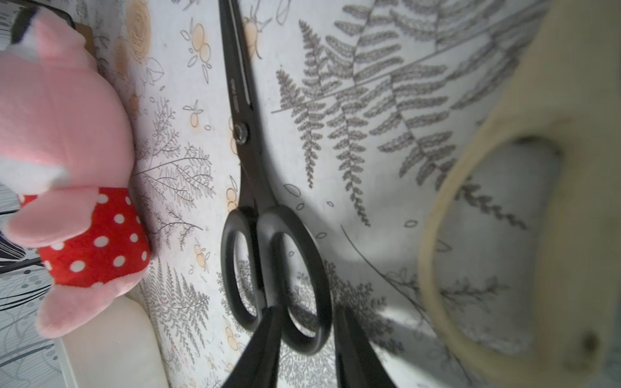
Give the sideways, vertical and forward/back distances from the fingertips to the cream handle near (x=559, y=102).
Right 5.3 centimeters, up 8.3 centimeters and back 1.3 centimeters.

Along the direction of approach, how far does the scissors near (x=262, y=220) lie ahead of the tips?
2.5 centimeters.

Please report the left/right offset of the scissors near (x=262, y=220) from the gripper.
Left 2.3 centimeters.

